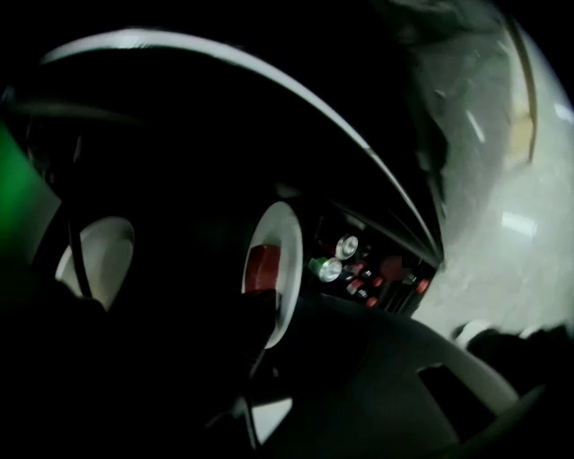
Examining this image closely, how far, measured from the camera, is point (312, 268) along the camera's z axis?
0.976 feet
